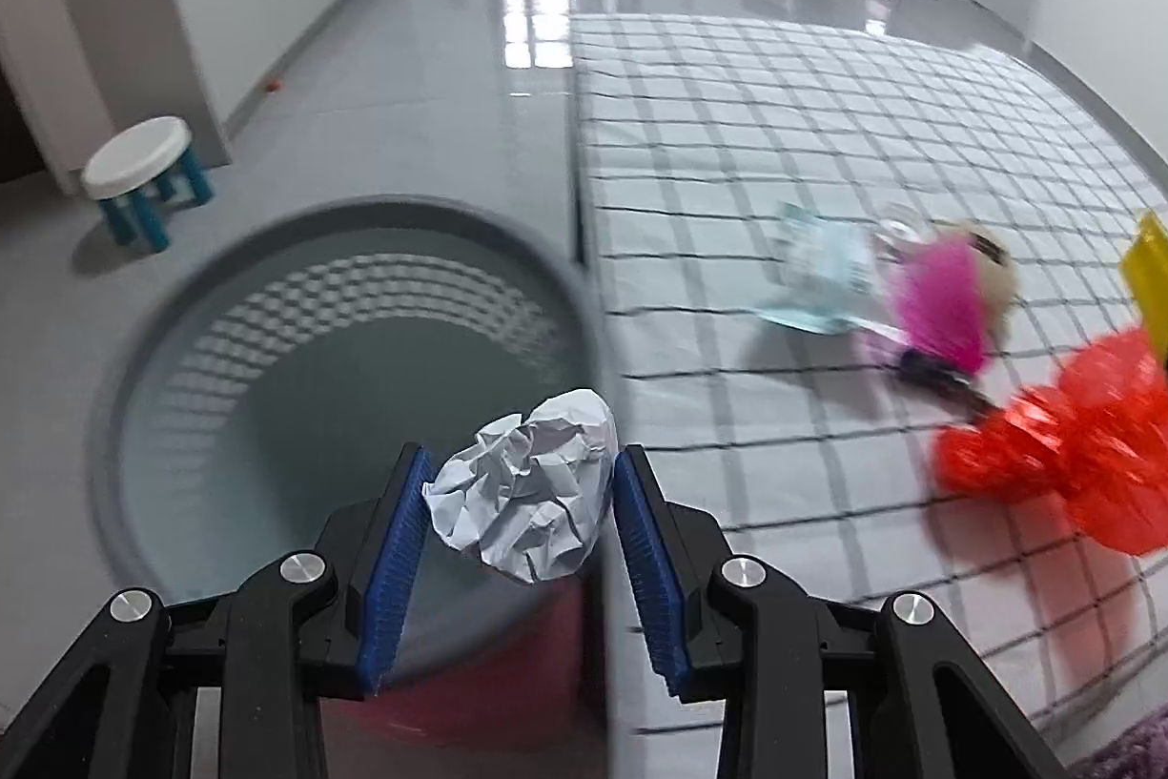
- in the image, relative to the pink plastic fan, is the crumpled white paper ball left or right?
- Left
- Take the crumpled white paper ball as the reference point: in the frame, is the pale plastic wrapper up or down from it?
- Up
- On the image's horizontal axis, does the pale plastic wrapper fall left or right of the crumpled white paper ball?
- Right
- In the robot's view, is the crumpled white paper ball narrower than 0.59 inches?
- No
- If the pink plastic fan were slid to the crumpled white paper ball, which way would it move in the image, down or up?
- Down
